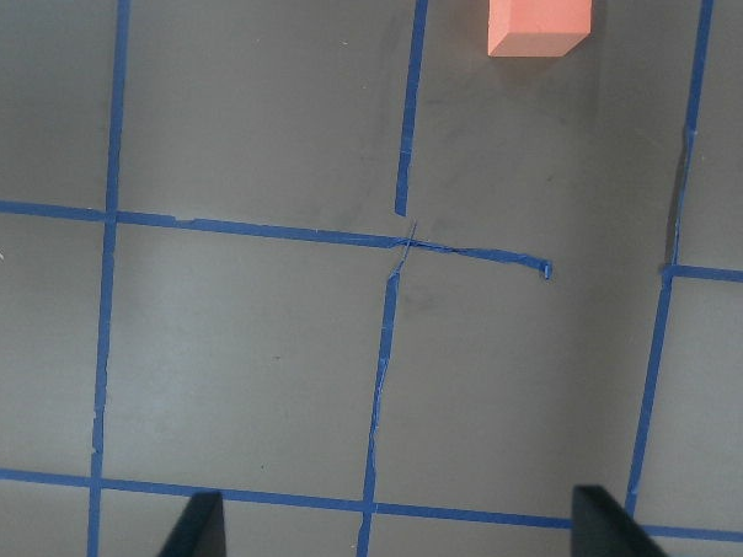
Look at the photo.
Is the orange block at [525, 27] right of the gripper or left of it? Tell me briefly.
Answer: Going by the photo, right.
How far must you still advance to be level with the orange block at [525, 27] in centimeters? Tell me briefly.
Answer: Approximately 28.0 centimeters.
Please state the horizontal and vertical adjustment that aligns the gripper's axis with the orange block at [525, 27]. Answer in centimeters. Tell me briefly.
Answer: Shift 11.2 centimeters right and 22.6 centimeters up.
